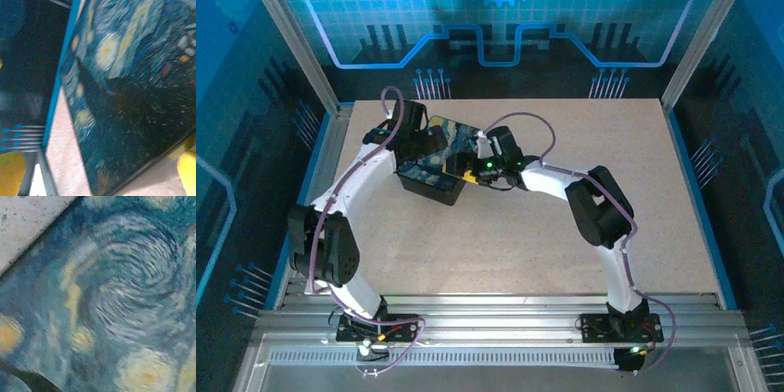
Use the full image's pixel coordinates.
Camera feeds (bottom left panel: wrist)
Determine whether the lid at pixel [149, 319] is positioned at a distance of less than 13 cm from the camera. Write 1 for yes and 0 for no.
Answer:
0
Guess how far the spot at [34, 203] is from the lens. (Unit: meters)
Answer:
It's about 0.281 m away.
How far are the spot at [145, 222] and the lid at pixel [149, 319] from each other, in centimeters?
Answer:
roughly 5.3 cm
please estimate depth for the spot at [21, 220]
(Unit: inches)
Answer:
Somewhere near 10.9 in.
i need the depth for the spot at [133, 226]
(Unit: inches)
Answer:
Looks like 7.7 in.
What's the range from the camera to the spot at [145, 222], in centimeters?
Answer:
Around 19.7 cm.
